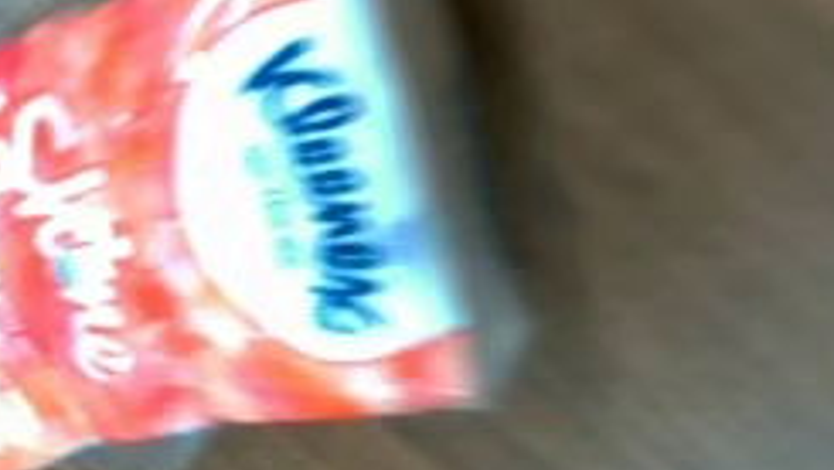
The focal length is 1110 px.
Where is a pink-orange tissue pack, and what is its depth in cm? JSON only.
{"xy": [165, 216], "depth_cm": 11.4}
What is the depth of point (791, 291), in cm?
13.2
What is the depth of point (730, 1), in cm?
11.9
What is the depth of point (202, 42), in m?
0.108
